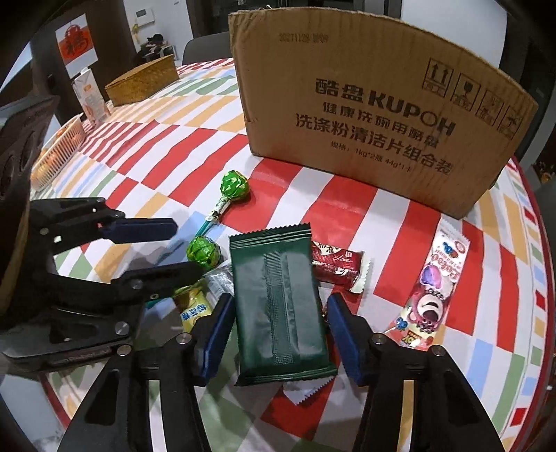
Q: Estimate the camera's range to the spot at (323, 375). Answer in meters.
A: Around 0.091 meters.
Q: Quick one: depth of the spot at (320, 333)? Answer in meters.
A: Around 0.101 meters.
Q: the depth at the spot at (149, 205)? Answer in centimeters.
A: Around 19.4 centimeters.
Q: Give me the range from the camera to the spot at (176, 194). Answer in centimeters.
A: Around 19.7 centimeters.
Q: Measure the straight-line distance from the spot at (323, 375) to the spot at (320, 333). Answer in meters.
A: Around 0.023 meters.
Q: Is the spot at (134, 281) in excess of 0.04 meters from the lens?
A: Yes.
